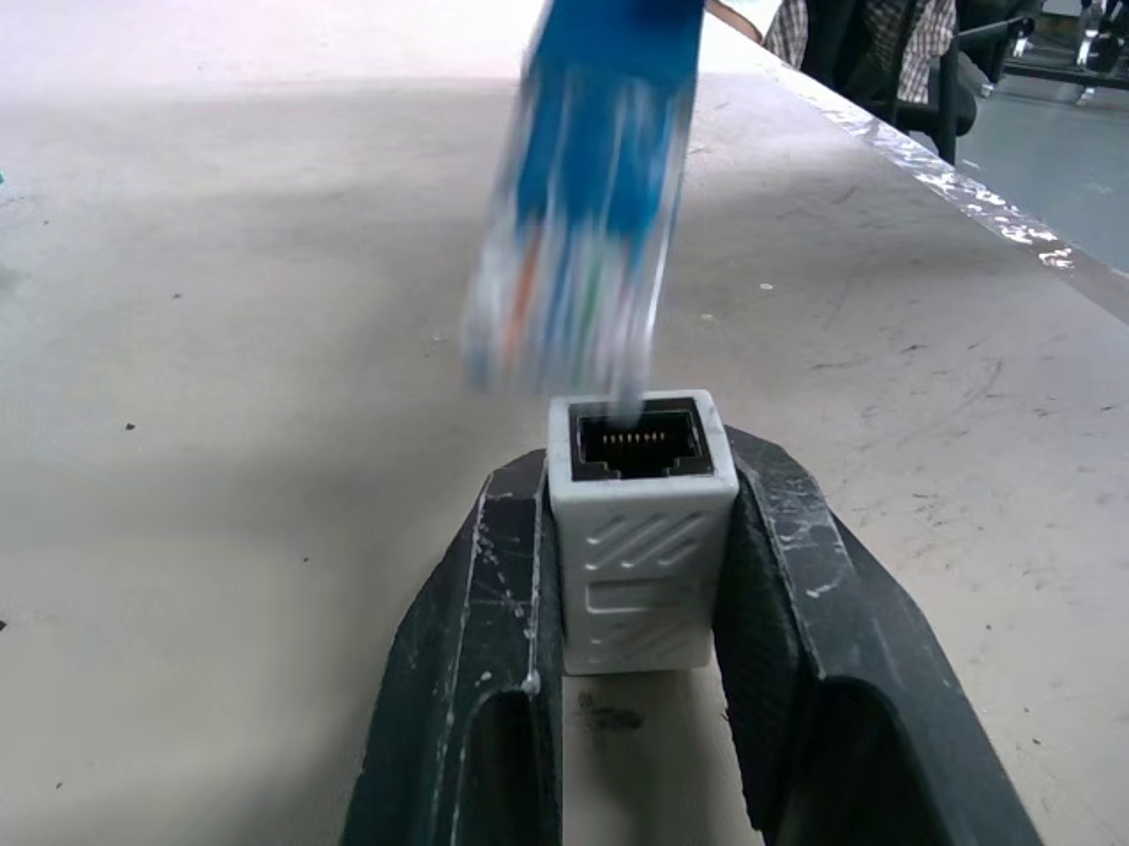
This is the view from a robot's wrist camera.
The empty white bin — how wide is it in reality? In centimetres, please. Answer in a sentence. I'd need a view that shows the empty white bin, and this one doesn't.
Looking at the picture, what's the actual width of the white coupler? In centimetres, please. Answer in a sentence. I'd say 1.9 centimetres.
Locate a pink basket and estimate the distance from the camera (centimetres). This image doesn't seem to have a pink basket in it.
